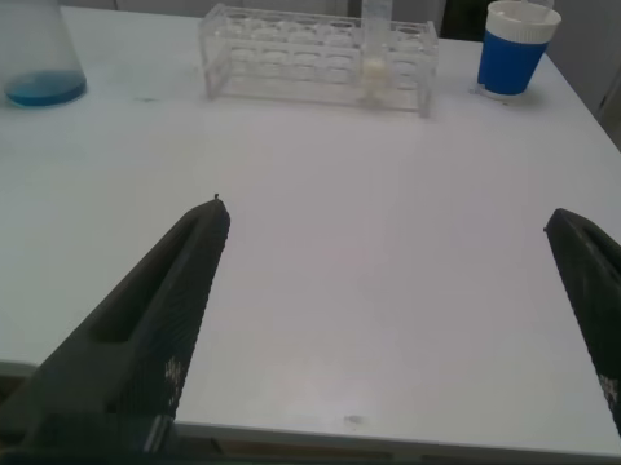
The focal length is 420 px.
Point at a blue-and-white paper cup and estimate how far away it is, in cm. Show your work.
Location: (520, 26)
Edges: (483, 46), (542, 55)
Size in pixels = √((542 - 483)² + (55 - 46)²) = 60 px
True size ≈ 6.4 cm
Distance from the camera = focal length · true size / size in pixels = 420 · 6.4 / 60 = 44.8 cm
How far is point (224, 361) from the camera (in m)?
0.238
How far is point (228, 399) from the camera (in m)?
0.222
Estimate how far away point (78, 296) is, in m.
0.262
